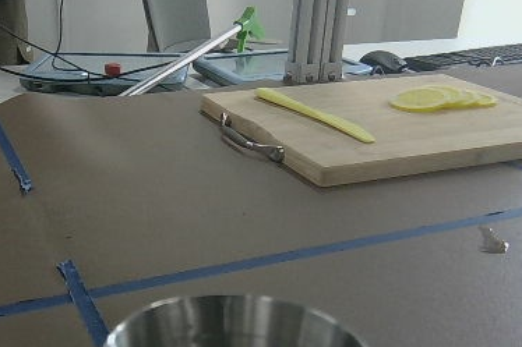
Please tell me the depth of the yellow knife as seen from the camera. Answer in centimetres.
around 66.1 cm

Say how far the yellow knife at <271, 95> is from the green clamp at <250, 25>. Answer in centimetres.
around 77.1 cm

